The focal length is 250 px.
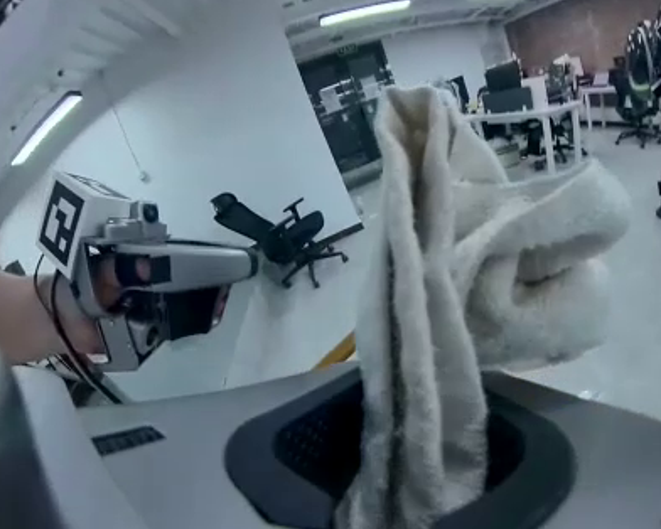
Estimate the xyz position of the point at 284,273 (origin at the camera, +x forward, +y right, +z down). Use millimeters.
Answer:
(2705, -475, 96)

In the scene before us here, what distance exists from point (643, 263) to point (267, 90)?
3.327 m

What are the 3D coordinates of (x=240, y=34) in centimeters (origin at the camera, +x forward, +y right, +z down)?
(198.1, -104.1, -215.0)

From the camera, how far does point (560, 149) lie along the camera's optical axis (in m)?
2.073

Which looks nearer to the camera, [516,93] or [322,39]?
[516,93]

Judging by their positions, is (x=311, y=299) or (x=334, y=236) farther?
(x=334, y=236)

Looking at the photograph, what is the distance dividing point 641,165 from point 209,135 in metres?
4.495

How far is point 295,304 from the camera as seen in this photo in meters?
2.185

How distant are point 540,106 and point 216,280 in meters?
2.782

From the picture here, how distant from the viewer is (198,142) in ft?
8.065

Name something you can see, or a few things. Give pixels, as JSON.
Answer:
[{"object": "cloth", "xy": [494, 251]}]

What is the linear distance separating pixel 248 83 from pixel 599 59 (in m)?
5.254

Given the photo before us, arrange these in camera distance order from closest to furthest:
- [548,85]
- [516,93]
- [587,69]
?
1. [548,85]
2. [516,93]
3. [587,69]

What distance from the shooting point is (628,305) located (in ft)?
2.204

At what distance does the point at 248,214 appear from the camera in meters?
2.463

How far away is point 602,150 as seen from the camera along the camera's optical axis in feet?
5.763

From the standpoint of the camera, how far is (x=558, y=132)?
74.10 inches

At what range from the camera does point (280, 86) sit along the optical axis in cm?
226.3
